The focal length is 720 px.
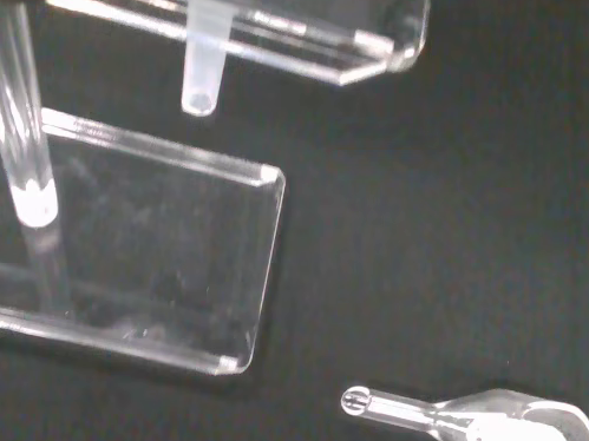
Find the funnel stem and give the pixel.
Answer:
(201, 73)

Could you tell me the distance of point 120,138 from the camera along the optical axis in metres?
0.326

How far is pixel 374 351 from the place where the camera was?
0.309 m

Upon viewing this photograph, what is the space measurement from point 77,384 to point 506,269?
19.8 centimetres

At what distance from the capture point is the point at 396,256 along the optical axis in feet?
1.087

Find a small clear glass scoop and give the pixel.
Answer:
[510,436]

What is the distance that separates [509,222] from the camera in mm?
353

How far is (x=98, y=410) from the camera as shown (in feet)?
0.895

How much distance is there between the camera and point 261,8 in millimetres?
137

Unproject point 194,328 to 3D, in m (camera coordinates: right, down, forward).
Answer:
(-0.041, 0.045, 0.295)

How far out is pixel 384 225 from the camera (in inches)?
13.28

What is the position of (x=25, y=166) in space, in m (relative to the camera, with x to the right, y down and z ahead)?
(-0.096, -0.019, 0.255)

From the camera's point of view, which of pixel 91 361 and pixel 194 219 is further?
pixel 194 219

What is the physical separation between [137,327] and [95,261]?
1.33 inches

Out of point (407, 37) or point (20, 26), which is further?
point (20, 26)

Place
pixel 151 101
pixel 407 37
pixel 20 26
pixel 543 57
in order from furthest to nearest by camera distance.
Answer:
pixel 543 57 → pixel 151 101 → pixel 20 26 → pixel 407 37

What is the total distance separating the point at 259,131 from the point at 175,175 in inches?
1.88

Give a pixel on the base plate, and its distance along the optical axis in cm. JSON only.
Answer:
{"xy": [157, 257], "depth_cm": 30.4}

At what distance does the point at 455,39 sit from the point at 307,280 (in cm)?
16.8

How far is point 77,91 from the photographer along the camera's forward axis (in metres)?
0.333
